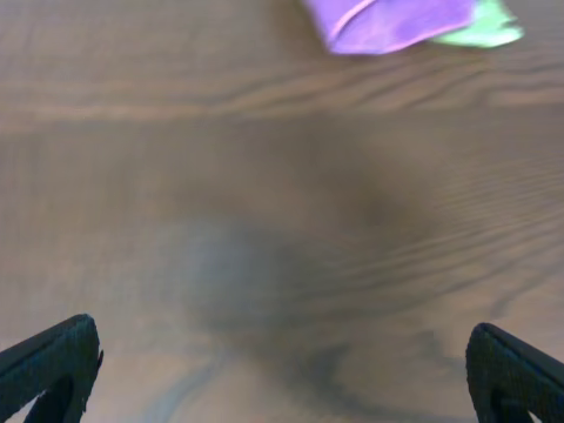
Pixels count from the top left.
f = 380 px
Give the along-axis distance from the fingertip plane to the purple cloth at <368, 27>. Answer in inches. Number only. 11.7
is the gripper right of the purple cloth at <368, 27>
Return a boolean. false
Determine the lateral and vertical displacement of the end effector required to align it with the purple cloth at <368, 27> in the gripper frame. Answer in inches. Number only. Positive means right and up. 3.0, 3.1
